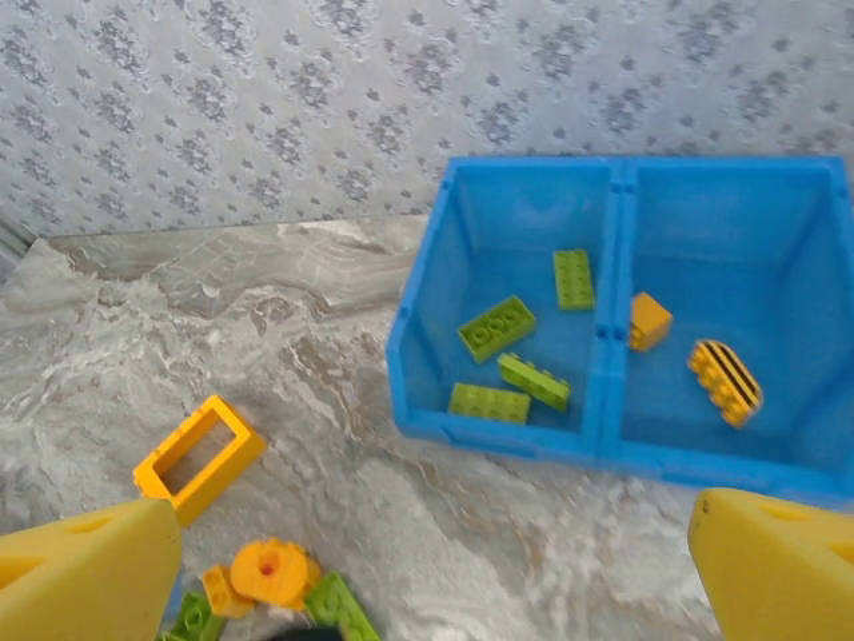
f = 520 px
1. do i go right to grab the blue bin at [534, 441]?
Yes
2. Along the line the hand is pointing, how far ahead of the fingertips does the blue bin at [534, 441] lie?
Looks like 23.1 centimetres.
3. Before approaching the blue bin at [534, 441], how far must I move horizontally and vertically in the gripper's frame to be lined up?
Move the gripper 7.5 centimetres right and 16.5 centimetres down.
